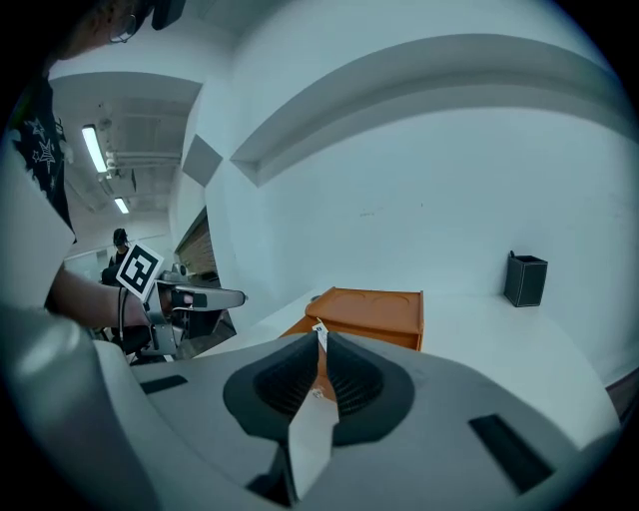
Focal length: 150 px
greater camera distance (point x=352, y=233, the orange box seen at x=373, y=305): point x=352, y=233
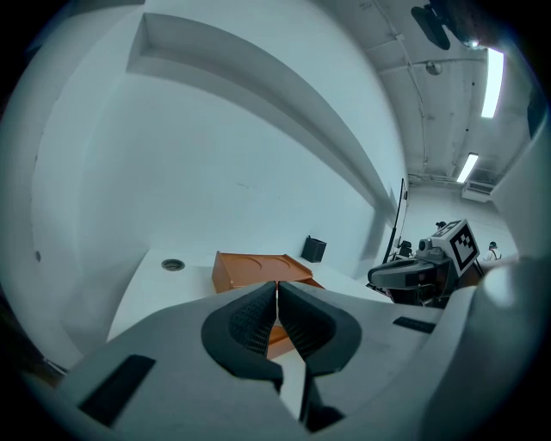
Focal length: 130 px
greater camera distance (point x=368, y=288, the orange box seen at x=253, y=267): point x=368, y=288
